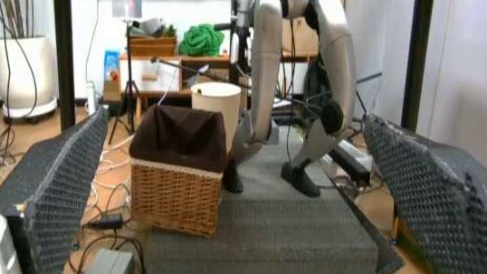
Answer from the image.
the wicker basket at column 174, row 197 real-world length: 11.2 inches.
the wicker basket at column 174, row 197 depth (from camera): 38.4 inches.
